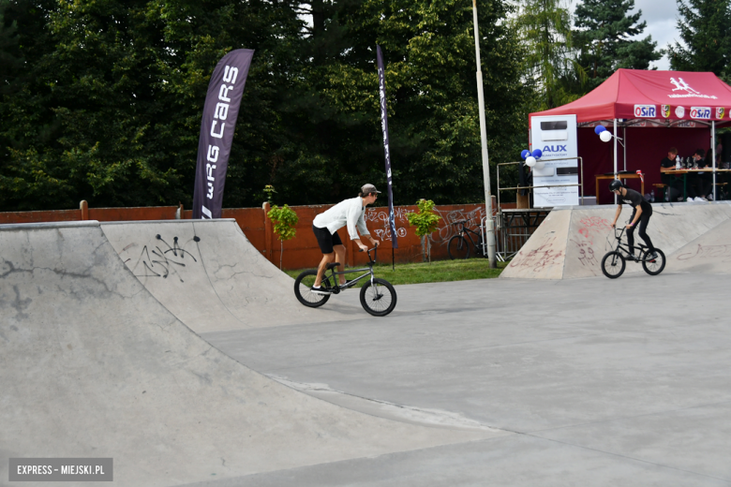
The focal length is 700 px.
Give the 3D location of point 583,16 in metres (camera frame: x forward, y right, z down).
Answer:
(52.44, 16.27, -16.97)

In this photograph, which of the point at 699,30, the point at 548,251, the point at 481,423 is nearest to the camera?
the point at 481,423

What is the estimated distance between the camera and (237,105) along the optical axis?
14.9 m

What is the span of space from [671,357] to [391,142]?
23.2 metres

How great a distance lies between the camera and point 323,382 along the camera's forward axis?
5.80 m

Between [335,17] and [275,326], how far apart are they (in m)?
22.4

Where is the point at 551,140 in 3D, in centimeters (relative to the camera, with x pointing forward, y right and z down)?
(1880, 498, -277)

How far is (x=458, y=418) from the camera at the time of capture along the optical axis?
4547 millimetres

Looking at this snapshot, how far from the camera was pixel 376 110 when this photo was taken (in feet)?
95.8

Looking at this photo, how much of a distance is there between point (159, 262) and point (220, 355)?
616cm

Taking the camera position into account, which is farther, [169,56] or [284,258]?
[169,56]

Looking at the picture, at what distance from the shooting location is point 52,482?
11.3 ft

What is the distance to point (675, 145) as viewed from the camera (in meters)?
23.6

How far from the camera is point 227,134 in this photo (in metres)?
14.9

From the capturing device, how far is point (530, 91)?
34312mm

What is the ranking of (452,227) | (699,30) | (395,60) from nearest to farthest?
1. (452,227)
2. (395,60)
3. (699,30)

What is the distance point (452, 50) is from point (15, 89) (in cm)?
1701

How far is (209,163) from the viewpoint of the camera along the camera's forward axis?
1491 centimetres

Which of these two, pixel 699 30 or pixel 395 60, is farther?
pixel 699 30

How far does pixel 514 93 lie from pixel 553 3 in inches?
483

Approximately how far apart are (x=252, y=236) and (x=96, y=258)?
644 inches

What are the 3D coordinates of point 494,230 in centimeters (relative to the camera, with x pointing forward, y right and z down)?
(1930, 354, -35)
